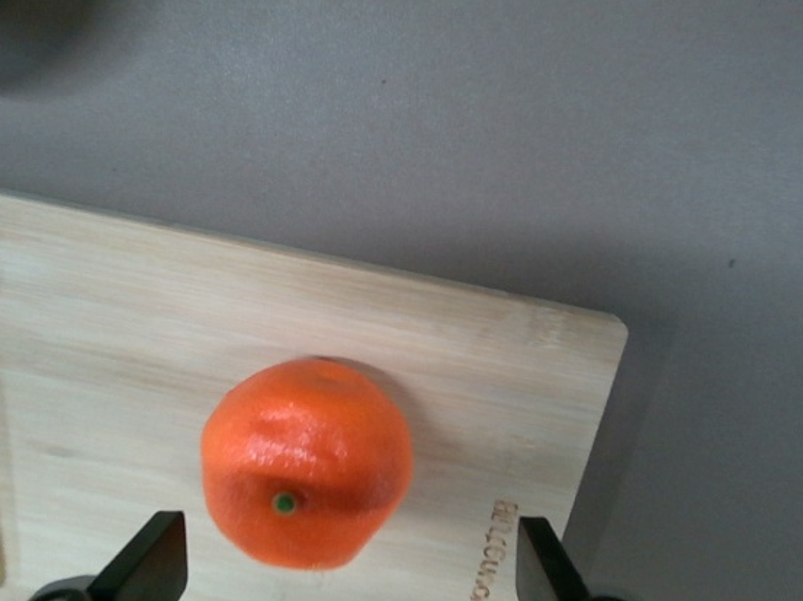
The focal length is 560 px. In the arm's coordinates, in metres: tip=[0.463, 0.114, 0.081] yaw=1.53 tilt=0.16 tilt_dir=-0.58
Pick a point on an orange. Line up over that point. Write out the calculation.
Orange: at (307, 463)
Spot straight below the gripper: (362, 507)
Error right in the image ≈ -0.017 m
Error up in the image ≈ 0.016 m
Image right, in the arm's axes = (cos(yaw), sin(yaw)) = (cos(1.53), sin(1.53)) = (0.041, 0.999)
Image up, in the arm's axes = (-sin(yaw), cos(yaw)) = (-0.999, 0.041)
Move = error right × image right + error up × image up = -0.017 × (0.041, 0.999) + 0.016 × (-0.999, 0.041) = (-0.017, -0.016) m
New position = tip + move = (0.463, 0.114) + (-0.017, -0.016) = (0.446, 0.098) m
Distance to move = √((-0.017)² + (-0.016)²) = 0.023 m
Already lined up (within 0.02 m)? 0.023 ≥ 0.02, so no
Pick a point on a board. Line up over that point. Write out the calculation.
Board: at (109, 357)
Spot straight below the gripper: (362, 507)
Error right in the image ≈ -0.111 m
Error up in the image ≈ 0.038 m
Image right, in the arm's axes = (cos(yaw), sin(yaw)) = (cos(1.53), sin(1.53)) = (0.041, 0.999)
Image up, in the arm's axes = (-sin(yaw), cos(yaw)) = (-0.999, 0.041)
Move = error right × image right + error up × image up = -0.111 × (0.041, 0.999) + 0.038 × (-0.999, 0.041) = (-0.043, -0.109) m
New position = tip + move = (0.463, 0.114) + (-0.043, -0.109) = (0.420, 0.005) m
Distance to move = √((-0.043)² + (-0.109)²) = 0.117 m
Already lined up (within 0.02 m)? 0.117 ≥ 0.02, so no
